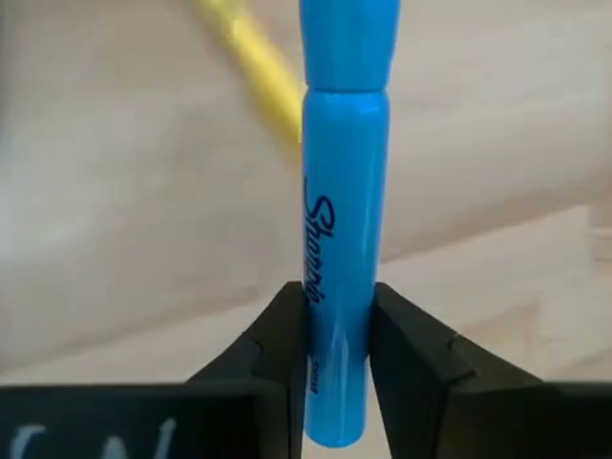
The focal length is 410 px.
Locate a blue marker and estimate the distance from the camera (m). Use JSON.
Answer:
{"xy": [344, 191], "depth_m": 0.078}

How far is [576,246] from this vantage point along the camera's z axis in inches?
8.98

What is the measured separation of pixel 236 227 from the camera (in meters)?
0.177

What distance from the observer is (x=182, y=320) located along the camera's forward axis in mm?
178

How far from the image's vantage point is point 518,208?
213 millimetres

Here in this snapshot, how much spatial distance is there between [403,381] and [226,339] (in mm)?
125

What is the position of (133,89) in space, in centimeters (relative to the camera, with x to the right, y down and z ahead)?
(-6.5, -5.3, 15.5)

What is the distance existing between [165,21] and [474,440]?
164 millimetres

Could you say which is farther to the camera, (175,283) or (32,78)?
(175,283)

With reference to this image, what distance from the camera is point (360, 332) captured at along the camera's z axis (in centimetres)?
9.2

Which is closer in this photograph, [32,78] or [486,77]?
[32,78]

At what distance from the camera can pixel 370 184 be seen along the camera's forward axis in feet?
0.259

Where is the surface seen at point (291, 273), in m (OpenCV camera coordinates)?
(-0.007, 0.020, 0.187)

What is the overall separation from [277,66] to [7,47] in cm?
9.6

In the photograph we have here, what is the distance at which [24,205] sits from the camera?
0.153 metres

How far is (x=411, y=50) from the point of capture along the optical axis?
0.181 m

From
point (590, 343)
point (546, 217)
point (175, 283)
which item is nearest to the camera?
point (175, 283)

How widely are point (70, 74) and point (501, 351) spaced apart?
0.803 ft
